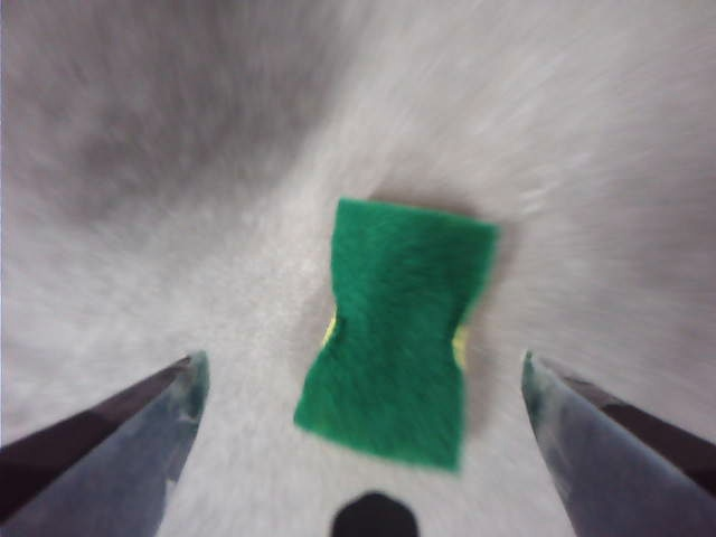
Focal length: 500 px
fingertips to the cloth located at column 397, row 329 along approach axis = 2.6 inches
L/R offset to the cloth located at column 397, row 329 = Right 0.5 inches
